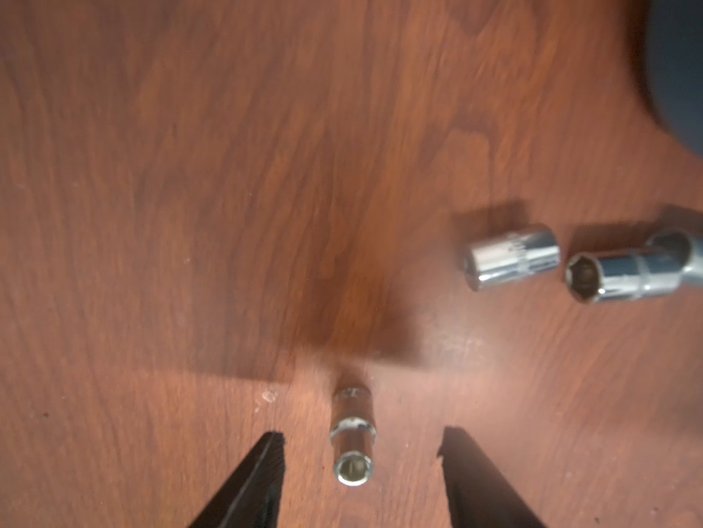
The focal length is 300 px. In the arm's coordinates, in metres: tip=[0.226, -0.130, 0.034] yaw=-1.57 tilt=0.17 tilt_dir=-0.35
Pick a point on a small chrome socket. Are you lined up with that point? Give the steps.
Small chrome socket: pixel (353, 434)
Where the gripper would land: (366, 402)
Offset right in the image ≈ -0.005 m
Offset up in the image ≈ -0.005 m
Image right, in the arm's axes = (cos(yaw), sin(yaw)) = (cos(-1.57), sin(-1.57)) = (0.001, -1.000)
Image up, in the arm's axes = (-sin(yaw), cos(yaw)) = (1.000, 0.001)
Move = offset right * image right + offset up * image up = -0.005 * (0.001, -1.000) + (-0.005) * (1.000, 0.001) = (-0.005, 0.005) m
New position = tip + move = (0.226, -0.130) + (-0.005, 0.005) = (0.221, -0.125) m
Length of the move = sqrt((-0.005)^2 + 0.005^2) = 0.007 m
Lined up (within 0.02 m)? 0.007 < 0.02, so yes
